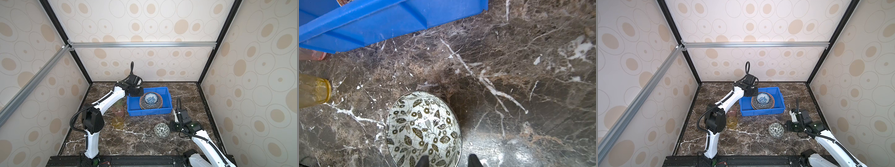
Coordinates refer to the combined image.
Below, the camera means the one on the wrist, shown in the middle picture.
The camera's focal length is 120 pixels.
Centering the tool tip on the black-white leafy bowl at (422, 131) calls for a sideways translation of 46 mm to the left.
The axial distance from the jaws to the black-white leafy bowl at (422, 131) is 103 mm.
